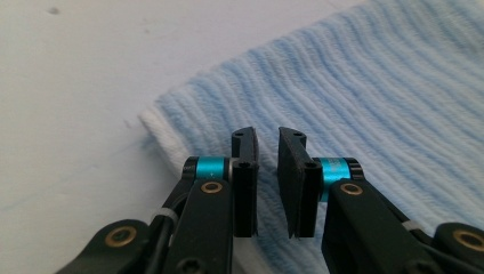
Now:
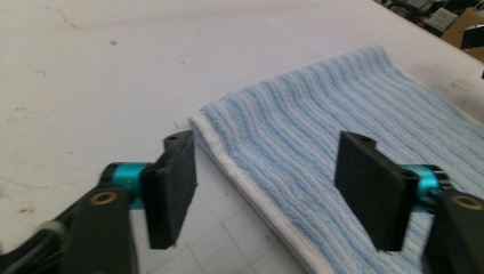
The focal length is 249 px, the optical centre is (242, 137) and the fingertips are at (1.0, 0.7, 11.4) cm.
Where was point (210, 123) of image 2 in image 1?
[167, 120]
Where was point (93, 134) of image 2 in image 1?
[8, 146]
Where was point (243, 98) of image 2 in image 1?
[220, 79]
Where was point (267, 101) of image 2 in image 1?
[256, 80]
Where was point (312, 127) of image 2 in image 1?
[322, 113]
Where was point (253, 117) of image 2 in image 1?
[237, 105]
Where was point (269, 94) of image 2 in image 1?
[259, 70]
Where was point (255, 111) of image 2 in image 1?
[238, 96]
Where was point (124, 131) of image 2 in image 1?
[54, 139]
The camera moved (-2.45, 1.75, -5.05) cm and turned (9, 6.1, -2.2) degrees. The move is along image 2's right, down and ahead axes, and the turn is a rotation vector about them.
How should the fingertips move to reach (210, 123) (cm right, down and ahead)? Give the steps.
Match in image 1: (167, 120)
Lens distortion: small
Corrected for the turn = (167, 120) rotated by (-9, -6.1, 2.2) degrees = (137, 156)
Shift in x = 137 - 210 = -73 px
Pixels from centre = 137 - 242 = -105 px
Depth = (focal length × move right - pixels from centre × move ahead) / shift = (249 × (-2.45) - (-105) × (-5.05)) / (-73) = (-610.05 - 530.25) / (-73) = -1140.3 / (-73) = 15.6 cm
Right of the camera = (x - centre x) × depth / focal length = (210 - 242) × 15.6 / 249 = -2.0 cm
Down from the camera = (y - centre y) × depth / focal length = (123 - 137) × 15.6 / 249 = -0.9 cm
Offset = (right, down, depth) - fingertips = (-2.0, -0.9, 15.6) - (1.0, 0.7, 11.4) = (-3.0, -1.6, 4.2) cm
Between the fingers? no
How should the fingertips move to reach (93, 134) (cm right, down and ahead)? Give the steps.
Match in image 1: (8, 146)
Lens distortion: small
Corrected for the turn = (8, 146) rotated by (-9, -6.1, 2.2) degrees = (-53, 178)
Shift in x = -53 - 93 = -146 px
Pixels from centre = -53 - 242 = -295 px
Depth = (focal length × move right - pixels from centre × move ahead) / shift = (249 × (-2.45) - (-295) × (-5.05)) / (-146) = (-610.05 - 1489.75) / (-146) = -2099.8 / (-146) = 14.4 cm
Right of the camera = (x - centre x) × depth / focal length = (93 - 242) × 14.4 / 249 = -8.6 cm
Down from the camera = (y - centre y) × depth / focal length = (134 - 137) × 14.4 / 249 = -0.2 cm
Offset = (right, down, depth) - fingertips = (-8.6, -0.2, 14.4) - (1.0, 0.7, 11.4) = (-9.6, -0.9, 3.0) cm
Between the fingers? no
